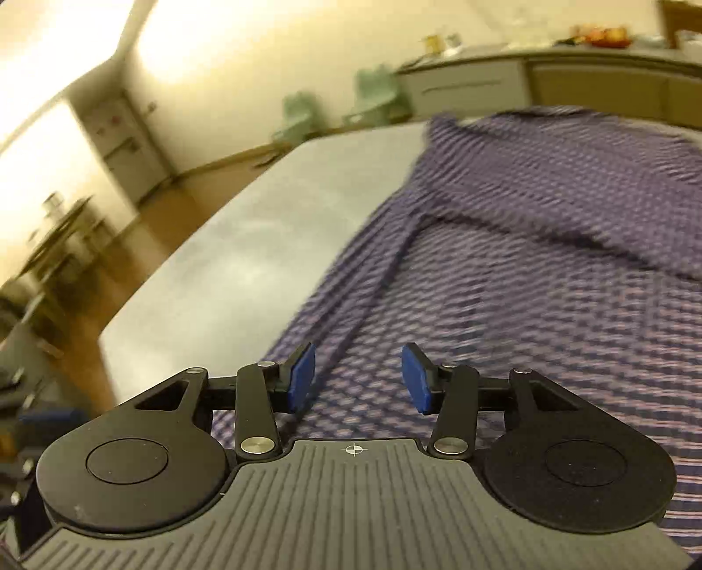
Input: Work out which of point 413,19 and point 538,80 is closer to the camera. Tell me briefly.
Output: Point 538,80 is the nearer one.
Input: Where along the depth axis is point 311,80, counting from the camera? Tell me briefly.
Output: Roughly 2.09 m.
Input: Where along the depth axis is point 576,113, counting from the camera? Tell me briefly.
Output: Roughly 0.35 m.
Input: Guess how far point 247,69 is from the lens. Tell me briefly.
Output: The camera is 2.31 m from point 247,69.
Input: Tell me how far into the scene point 292,118 sits, measured from the camera. Tell me briefly.
Output: The depth is 2.42 m.
